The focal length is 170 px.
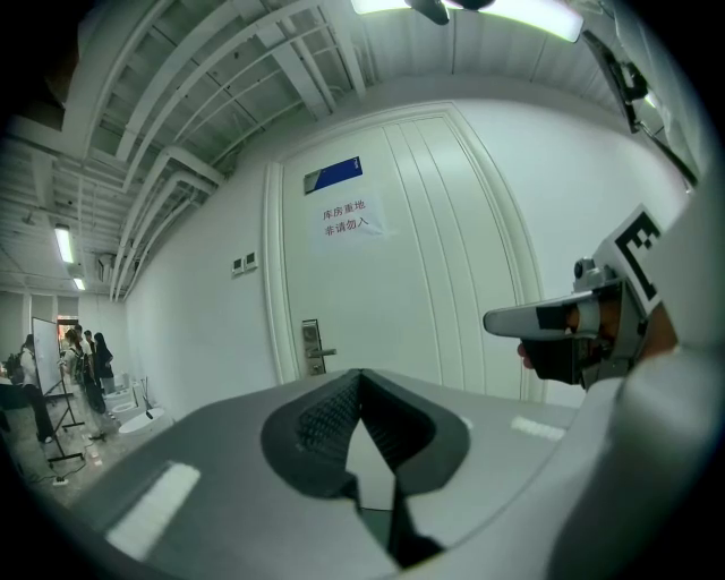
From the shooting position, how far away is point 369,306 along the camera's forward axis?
0.609m

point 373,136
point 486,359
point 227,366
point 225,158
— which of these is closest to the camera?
point 486,359

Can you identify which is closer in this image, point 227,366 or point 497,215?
point 497,215

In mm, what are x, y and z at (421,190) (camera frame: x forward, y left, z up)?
(589, -230, 379)

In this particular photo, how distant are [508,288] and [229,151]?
1861 mm

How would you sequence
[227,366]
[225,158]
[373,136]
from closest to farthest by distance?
1. [373,136]
2. [227,366]
3. [225,158]

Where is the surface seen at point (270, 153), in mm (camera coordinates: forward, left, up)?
(826, 576, 848)

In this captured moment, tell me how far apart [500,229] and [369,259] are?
0.500m

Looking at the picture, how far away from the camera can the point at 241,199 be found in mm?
844

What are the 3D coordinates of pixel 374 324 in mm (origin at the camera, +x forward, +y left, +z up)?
(600, -43, -128)

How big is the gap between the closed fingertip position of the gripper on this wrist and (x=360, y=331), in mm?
511

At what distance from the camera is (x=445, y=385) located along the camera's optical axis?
518 mm

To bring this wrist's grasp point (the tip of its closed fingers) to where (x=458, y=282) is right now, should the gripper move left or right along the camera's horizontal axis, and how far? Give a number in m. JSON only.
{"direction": "right", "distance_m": 0.318}

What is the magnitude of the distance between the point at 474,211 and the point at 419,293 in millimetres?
375

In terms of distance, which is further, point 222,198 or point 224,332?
point 222,198

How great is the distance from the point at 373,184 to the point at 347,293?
462mm

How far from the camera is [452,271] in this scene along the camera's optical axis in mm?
546

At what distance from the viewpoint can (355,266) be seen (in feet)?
2.076

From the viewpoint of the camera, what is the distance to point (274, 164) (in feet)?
2.569

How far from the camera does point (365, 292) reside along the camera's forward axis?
2.024 ft

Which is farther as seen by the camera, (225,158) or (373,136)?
(225,158)

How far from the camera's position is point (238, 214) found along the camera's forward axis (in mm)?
838

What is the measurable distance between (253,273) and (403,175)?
0.822m

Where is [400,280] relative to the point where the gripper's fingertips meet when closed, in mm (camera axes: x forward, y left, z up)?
(479, -125, 83)

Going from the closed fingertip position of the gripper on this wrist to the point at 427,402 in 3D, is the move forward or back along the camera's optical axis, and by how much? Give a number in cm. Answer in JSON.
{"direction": "back", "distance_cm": 4.8}

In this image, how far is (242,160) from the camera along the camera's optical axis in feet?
2.981

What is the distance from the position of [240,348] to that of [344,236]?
0.774 meters
